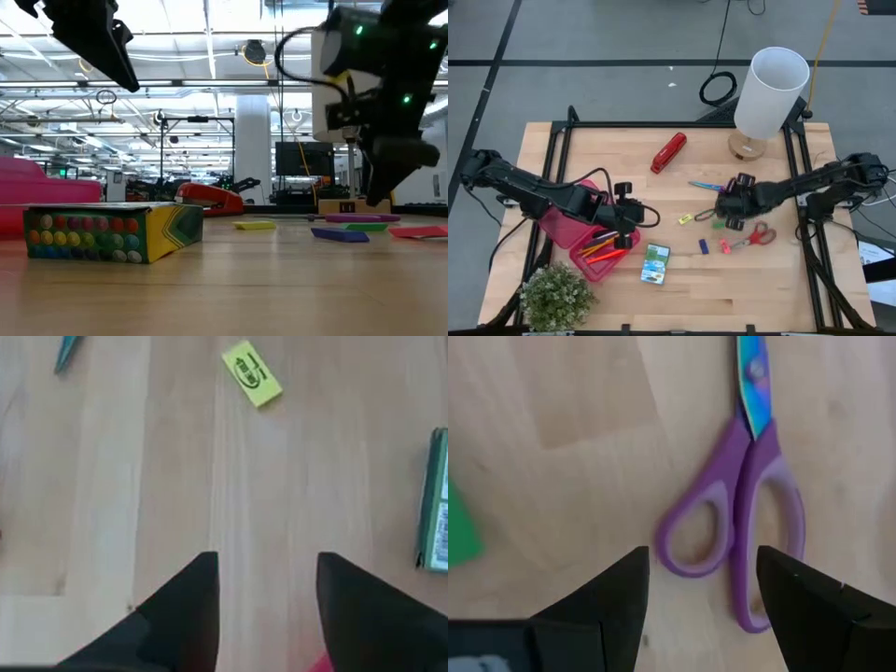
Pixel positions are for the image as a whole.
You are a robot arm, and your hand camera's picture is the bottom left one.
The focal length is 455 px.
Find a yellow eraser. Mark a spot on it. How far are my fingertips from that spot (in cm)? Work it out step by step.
Where the fingertips would meet: at (271, 575), depth ≈ 11.0 cm
Yellow eraser: at (252, 374), depth ≈ 28.1 cm
Ahead = object depth - fingertip depth = 28.1 - 11.0 = 17.1 cm
Right of the fingertips ≈ 0.5 cm
Down from the fingertips ≈ -9.4 cm
Total distance = √(ahead² + right² + down²) = √(17.1² + 0.5² + (-9.4)²) = 19.5 cm
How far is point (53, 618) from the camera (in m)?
0.282
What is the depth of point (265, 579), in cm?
25.8
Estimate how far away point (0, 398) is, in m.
0.331
